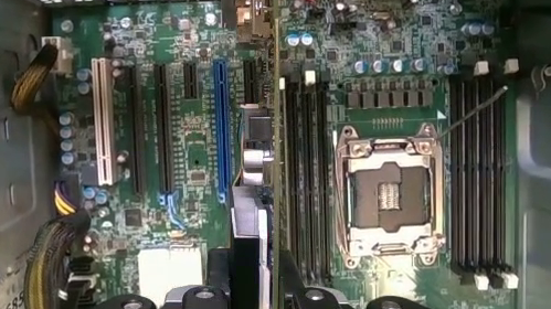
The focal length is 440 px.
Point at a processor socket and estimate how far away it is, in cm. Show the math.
Pixel: (389, 182)
Edges: (387, 138), (390, 254)
Apparent size = sqrt((390 - 387)**2 + (254 - 138)**2) = 116 px
Real size ~ 8.2 cm
Distance = focal length * real size / apparent size = 440 * 8.2 / 116 = 31.1 cm
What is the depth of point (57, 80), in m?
0.302
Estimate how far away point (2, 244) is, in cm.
24.0
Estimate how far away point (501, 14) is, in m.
0.298
